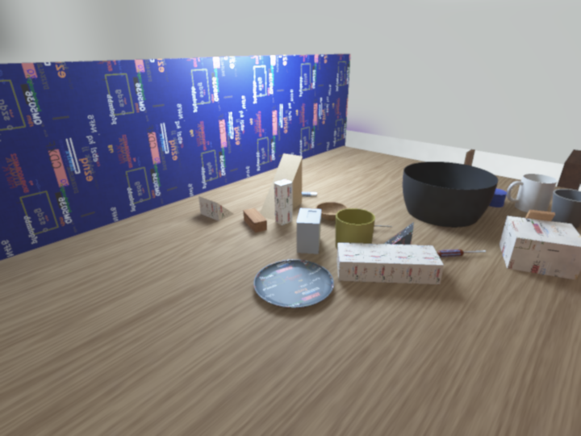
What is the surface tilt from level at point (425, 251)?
0 degrees.

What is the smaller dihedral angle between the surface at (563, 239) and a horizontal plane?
0 degrees.

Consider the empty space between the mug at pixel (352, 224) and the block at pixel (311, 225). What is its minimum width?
35 millimeters.

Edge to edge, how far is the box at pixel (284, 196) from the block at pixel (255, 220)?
37 millimeters.

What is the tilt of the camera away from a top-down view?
64 degrees.

